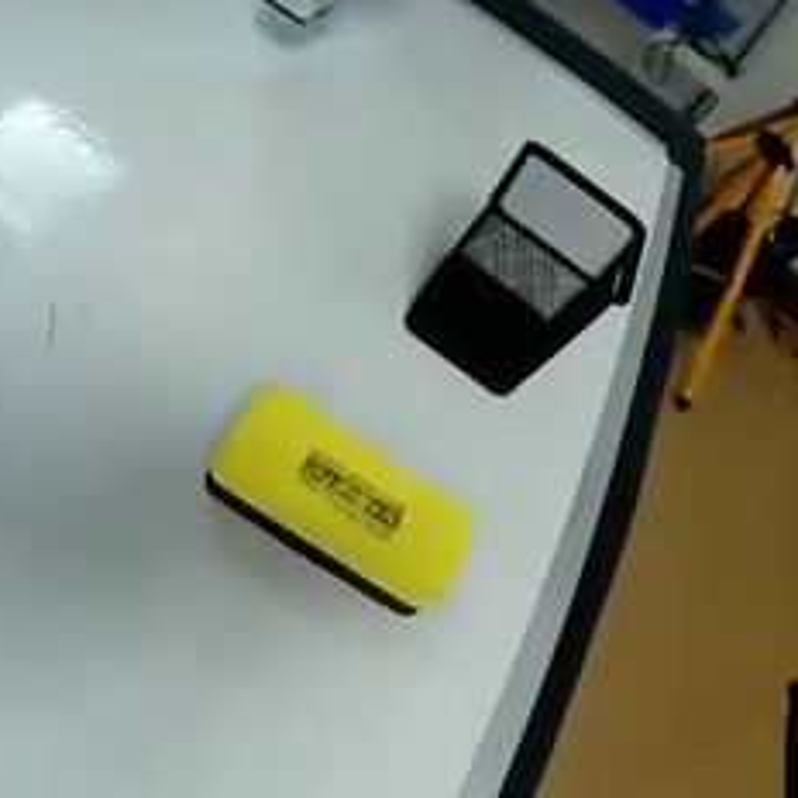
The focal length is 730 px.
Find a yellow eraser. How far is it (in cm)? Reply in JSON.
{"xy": [311, 479], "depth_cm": 29.4}
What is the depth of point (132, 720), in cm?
23.4
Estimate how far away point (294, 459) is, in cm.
29.6
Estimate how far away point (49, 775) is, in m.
0.21
